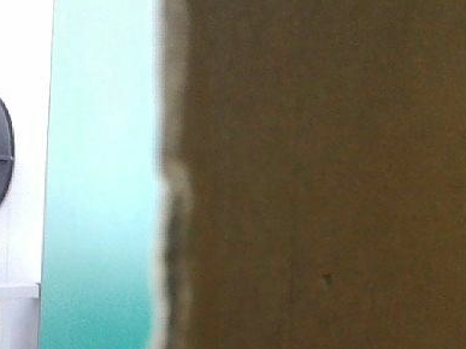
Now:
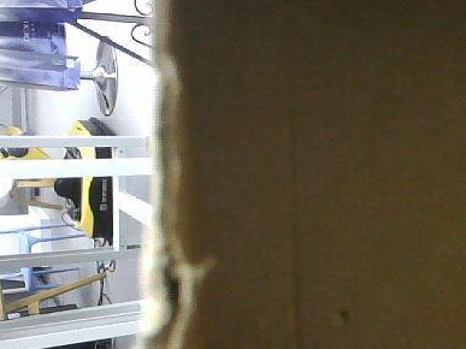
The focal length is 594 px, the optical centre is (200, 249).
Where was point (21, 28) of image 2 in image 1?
out of view
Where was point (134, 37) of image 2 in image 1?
out of view
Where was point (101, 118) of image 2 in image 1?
out of view
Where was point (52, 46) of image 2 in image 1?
out of view
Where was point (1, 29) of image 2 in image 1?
out of view
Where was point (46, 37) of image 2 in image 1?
out of view
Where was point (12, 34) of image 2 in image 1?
out of view
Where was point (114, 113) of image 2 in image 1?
out of view
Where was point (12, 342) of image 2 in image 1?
out of view
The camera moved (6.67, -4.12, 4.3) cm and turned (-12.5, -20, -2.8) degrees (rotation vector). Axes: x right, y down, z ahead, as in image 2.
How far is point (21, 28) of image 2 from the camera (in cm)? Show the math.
Same point in image 1: out of view, so can't triangulate
Estimated depth ~ 230.9 cm
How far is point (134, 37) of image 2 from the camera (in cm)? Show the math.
Same point in image 1: out of view, so can't triangulate
Estimated depth ~ 286.9 cm
